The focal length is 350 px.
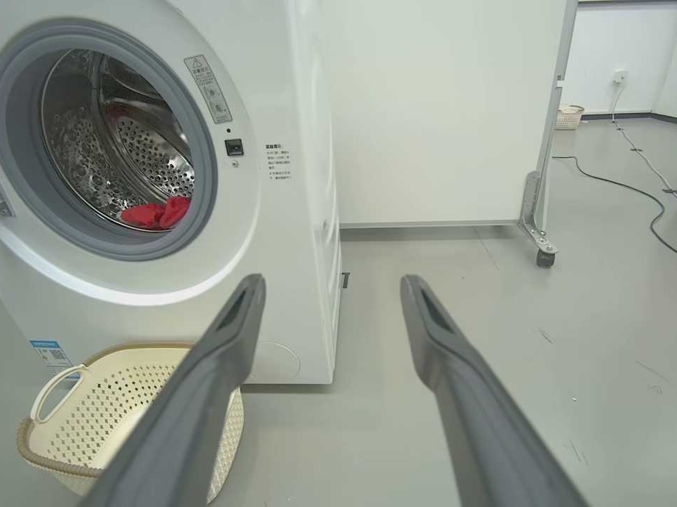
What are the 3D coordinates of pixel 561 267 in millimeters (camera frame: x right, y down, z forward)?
(596, 38, 948)

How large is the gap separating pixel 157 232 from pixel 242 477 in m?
0.408

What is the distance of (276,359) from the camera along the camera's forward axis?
0.576 meters

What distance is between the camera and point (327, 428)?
0.552 metres

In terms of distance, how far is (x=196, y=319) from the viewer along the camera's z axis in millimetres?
536

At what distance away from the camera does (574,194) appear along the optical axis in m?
1.416

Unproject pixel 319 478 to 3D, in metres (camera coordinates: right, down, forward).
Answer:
(-0.028, 0.329, 0.476)

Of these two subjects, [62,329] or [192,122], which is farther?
[62,329]

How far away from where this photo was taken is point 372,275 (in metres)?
0.974

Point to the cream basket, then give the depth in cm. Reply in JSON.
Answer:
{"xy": [52, 437], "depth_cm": 43.5}

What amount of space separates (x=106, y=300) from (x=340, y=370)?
43.1 centimetres

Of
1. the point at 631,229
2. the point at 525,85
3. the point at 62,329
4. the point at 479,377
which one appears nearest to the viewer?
the point at 479,377

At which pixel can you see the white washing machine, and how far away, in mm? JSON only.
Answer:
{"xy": [291, 232], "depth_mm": 463}

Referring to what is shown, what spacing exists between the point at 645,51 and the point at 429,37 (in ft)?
8.651

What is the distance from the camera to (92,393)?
1.700 feet

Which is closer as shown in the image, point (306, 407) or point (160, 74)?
point (160, 74)

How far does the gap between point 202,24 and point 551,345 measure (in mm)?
783

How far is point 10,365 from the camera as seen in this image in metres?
0.710

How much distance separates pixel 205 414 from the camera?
2.48 inches
